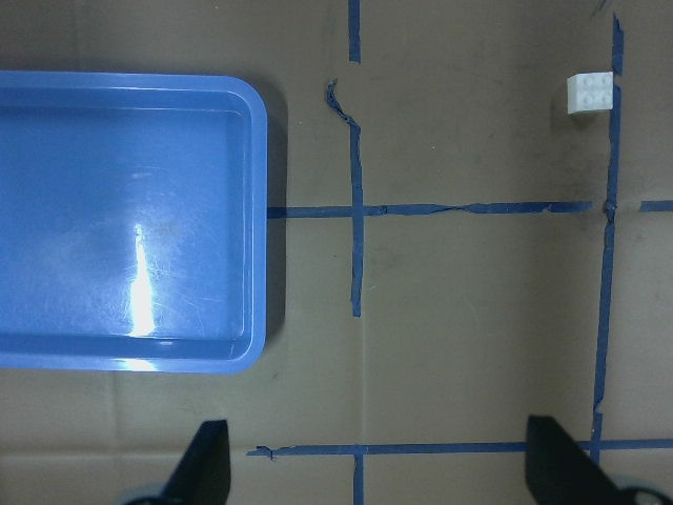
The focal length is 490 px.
Q1. To center the block on the gripper's axis, what sideways and vertical motion is required?
(A) left by 20.8 cm, down by 17.5 cm (B) left by 20.8 cm, up by 17.5 cm (C) right by 20.8 cm, down by 17.5 cm (D) right by 20.8 cm, up by 17.5 cm
A1. (D) right by 20.8 cm, up by 17.5 cm

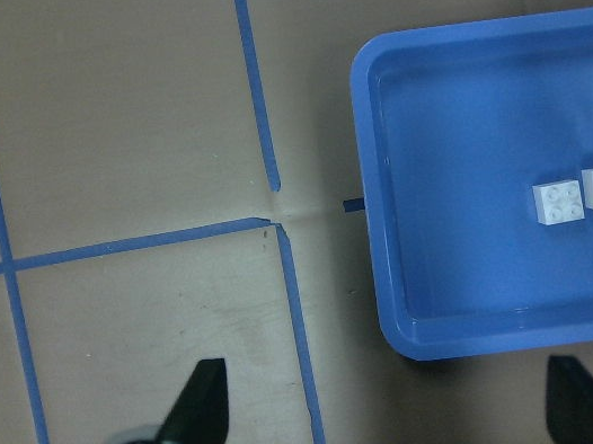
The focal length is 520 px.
Q2. To center the block located at (x=557, y=201) on the gripper's axis, what sideways and vertical motion is required?
(A) left by 15.9 cm, up by 0.8 cm (B) right by 15.9 cm, up by 0.8 cm
A2. (B) right by 15.9 cm, up by 0.8 cm

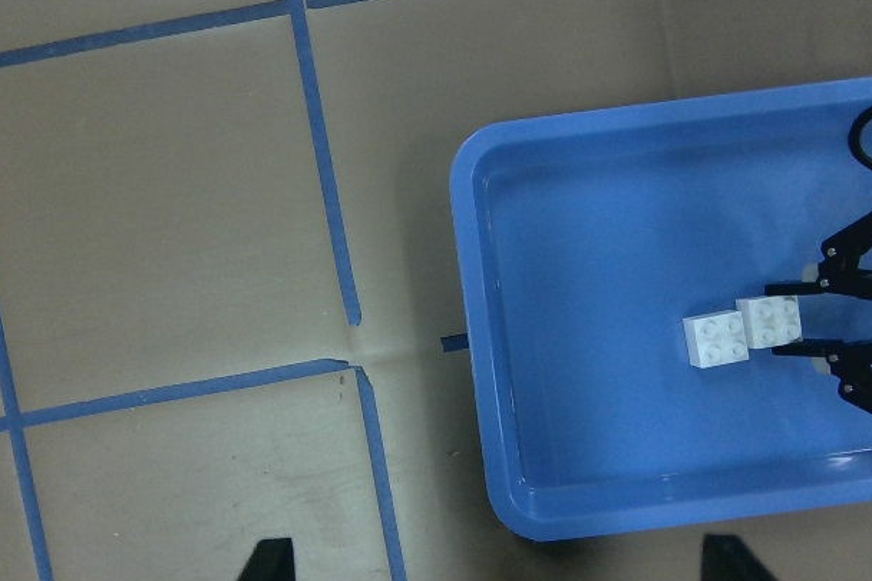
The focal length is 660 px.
Q3. To center the block located at (x=714, y=337) on the gripper's axis, what sideways and vertical motion is required?
(A) right by 15.8 cm, up by 0.8 cm (B) left by 15.8 cm, up by 0.8 cm
A3. (A) right by 15.8 cm, up by 0.8 cm

